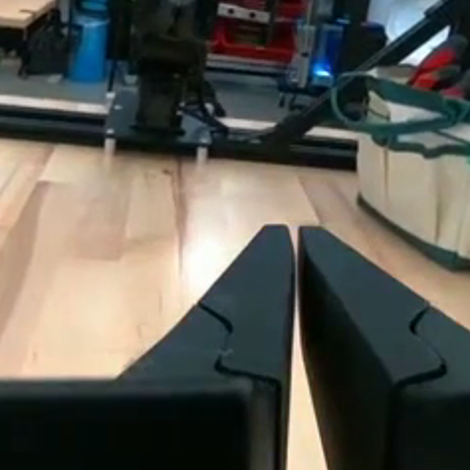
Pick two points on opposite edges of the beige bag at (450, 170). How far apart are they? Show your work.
Actual span ≈ 14.3 cm
Endpoints: (431, 256), (466, 101)
Span in pixels = √((466 - 431)² + (256 - 101)²) = 159 px
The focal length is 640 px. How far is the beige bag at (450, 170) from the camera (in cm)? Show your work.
Depth = focal length × actual span / span in pixels = 640 × 14.3 / 159 = 57.6 cm
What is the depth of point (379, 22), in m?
4.216
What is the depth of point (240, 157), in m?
0.781
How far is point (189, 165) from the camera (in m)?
0.739
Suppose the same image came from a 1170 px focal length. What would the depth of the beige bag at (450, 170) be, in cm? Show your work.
Depth = focal length × actual span / span in pixels = 1170 × 14.3 / 159 = 105.2 cm
